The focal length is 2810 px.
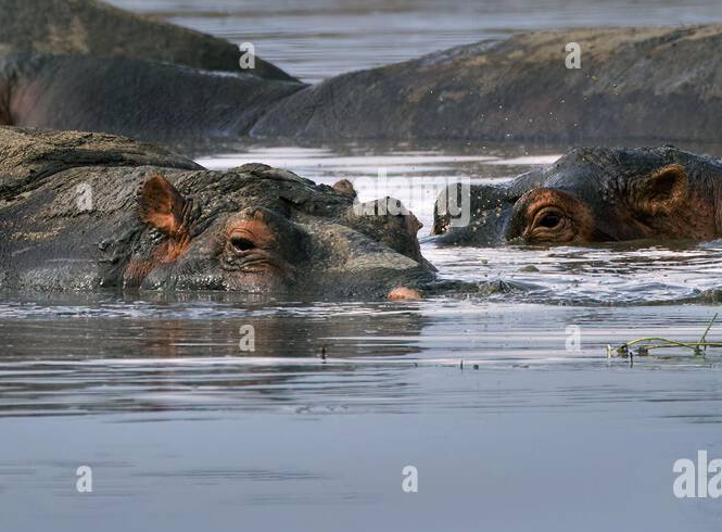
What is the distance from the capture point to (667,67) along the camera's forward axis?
17.2m

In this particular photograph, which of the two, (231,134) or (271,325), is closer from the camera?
(271,325)

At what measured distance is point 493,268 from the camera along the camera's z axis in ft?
37.0

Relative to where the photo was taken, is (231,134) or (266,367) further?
(231,134)

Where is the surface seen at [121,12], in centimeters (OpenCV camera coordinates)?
(-177, -188, 2082)

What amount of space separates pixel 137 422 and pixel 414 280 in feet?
7.62

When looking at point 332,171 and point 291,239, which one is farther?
point 332,171

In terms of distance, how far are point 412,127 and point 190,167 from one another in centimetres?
673

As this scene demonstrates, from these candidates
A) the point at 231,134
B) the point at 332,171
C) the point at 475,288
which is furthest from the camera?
the point at 231,134

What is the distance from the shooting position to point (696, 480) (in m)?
6.82

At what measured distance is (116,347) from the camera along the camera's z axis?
356 inches

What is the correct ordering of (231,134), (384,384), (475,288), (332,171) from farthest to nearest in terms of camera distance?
(231,134)
(332,171)
(475,288)
(384,384)

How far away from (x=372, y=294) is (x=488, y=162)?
6.24 meters

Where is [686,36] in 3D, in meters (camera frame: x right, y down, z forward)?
(2.04, -1.44, 17.57)

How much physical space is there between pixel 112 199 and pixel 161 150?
107 cm

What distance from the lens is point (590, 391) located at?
8039 mm

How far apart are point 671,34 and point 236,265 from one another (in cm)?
813

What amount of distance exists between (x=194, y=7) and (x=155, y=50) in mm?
4821

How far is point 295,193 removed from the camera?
1040 cm

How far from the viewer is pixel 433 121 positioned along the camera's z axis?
17661 millimetres

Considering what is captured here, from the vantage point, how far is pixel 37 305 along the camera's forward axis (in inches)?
394

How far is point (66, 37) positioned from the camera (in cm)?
2008

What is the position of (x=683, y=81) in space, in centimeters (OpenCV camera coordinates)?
(196, -112, 1705)
